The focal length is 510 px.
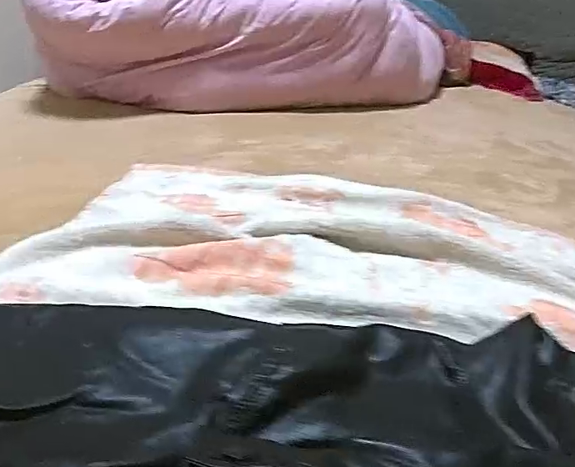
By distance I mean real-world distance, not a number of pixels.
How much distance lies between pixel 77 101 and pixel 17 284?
30.60 inches

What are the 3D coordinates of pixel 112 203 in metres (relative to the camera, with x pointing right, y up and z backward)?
(-0.181, 0.037, -0.519)

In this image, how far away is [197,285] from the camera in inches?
16.37

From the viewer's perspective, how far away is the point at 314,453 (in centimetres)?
23.2

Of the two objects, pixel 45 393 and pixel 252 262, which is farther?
pixel 252 262

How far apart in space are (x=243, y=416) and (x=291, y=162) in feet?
1.563

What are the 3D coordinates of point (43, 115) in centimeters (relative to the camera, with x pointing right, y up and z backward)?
(-49.4, 27.0, -97.4)

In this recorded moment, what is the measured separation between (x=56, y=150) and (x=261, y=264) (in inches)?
19.45

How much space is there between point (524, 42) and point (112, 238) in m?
1.728

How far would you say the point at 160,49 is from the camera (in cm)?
88.5

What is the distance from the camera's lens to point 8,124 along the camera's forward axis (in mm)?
928

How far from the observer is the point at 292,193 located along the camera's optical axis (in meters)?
0.568

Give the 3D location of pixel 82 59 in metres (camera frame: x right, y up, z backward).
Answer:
(-0.383, 0.360, -0.916)

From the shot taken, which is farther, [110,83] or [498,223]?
[110,83]

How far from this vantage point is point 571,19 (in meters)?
1.553

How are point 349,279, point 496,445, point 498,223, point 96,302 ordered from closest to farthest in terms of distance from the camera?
point 496,445 < point 96,302 < point 349,279 < point 498,223

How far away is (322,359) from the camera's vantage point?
12.27 inches

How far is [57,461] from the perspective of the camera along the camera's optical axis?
224 mm

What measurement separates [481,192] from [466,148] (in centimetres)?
20.4

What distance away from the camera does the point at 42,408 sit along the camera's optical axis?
26.4 centimetres

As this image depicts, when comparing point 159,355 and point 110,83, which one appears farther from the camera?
point 110,83

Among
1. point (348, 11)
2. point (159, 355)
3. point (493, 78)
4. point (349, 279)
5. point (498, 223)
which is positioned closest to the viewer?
point (159, 355)

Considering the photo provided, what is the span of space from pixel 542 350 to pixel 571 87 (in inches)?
62.43
